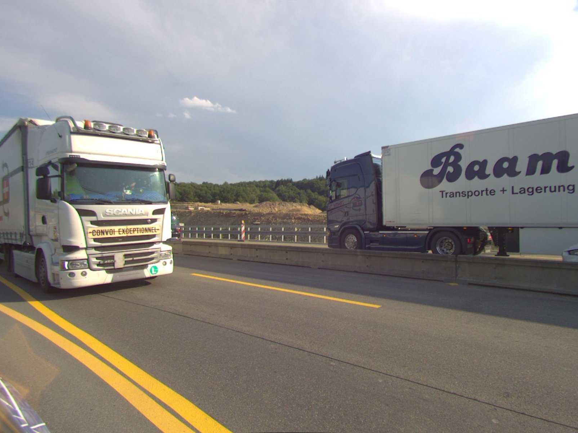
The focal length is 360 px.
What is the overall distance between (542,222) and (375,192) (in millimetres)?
5353

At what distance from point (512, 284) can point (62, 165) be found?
9271 millimetres

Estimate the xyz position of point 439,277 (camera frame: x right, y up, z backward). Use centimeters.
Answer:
(333, -131, -791)

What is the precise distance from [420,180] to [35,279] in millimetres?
11361

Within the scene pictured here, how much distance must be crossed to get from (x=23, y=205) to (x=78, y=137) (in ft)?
10.3

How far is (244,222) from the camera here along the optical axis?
41440 millimetres

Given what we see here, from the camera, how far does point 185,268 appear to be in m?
11.6

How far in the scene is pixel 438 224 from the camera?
11765 mm

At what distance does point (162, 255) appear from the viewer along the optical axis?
8.83 meters

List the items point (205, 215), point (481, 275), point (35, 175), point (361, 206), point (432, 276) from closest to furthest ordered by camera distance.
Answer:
point (481, 275), point (432, 276), point (35, 175), point (361, 206), point (205, 215)

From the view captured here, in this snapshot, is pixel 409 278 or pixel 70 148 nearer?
pixel 70 148

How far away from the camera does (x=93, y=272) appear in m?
7.61

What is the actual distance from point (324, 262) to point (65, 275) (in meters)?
6.30

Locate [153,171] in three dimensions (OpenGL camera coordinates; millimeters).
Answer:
(-3241, 1044, -8682)

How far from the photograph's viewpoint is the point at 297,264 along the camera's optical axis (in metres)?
11.0

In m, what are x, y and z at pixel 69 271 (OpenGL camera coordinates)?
(-4.41, -1.09, -7.34)

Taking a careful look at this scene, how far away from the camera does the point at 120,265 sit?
7.93m

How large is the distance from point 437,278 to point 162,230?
6.45m

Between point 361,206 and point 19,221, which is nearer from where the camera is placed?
point 19,221

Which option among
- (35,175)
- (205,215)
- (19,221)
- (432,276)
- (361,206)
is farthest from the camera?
(205,215)

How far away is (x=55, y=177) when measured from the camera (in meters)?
7.61

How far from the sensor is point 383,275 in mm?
8992

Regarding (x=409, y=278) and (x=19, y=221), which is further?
(x=19, y=221)
